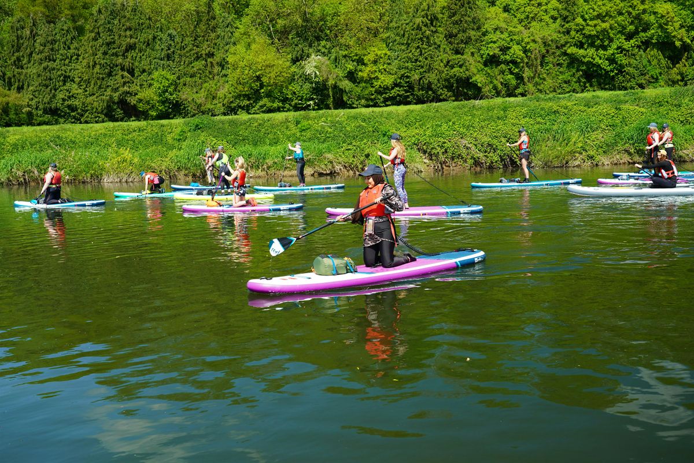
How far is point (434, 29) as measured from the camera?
48500mm

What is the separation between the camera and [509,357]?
7.15 meters

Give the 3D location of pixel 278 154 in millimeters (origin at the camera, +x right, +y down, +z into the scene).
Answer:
(-3309, -3700, 36219)

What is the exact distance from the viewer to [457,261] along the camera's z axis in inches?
444

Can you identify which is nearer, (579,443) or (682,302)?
(579,443)

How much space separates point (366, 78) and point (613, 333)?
44392mm

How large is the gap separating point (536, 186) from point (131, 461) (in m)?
21.0

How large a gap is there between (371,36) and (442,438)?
4936 centimetres

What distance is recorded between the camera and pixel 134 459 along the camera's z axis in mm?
5484

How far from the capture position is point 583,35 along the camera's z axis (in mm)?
47844

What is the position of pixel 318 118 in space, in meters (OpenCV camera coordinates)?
(-1.64, -6.48, 42.97)

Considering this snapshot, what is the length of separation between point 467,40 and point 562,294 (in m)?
41.8

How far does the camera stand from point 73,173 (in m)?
38.4

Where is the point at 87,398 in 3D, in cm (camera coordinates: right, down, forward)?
(-232, 149, 672)

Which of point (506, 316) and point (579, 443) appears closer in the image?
point (579, 443)

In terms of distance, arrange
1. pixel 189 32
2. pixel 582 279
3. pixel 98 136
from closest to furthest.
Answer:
pixel 582 279 → pixel 98 136 → pixel 189 32

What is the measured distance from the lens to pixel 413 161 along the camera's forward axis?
35.1 meters

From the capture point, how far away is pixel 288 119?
143 ft

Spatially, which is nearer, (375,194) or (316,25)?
(375,194)

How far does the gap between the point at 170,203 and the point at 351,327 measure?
1773cm

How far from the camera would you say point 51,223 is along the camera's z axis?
817 inches

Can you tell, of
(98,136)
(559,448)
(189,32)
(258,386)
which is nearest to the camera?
(559,448)

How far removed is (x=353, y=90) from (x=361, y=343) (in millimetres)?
43655
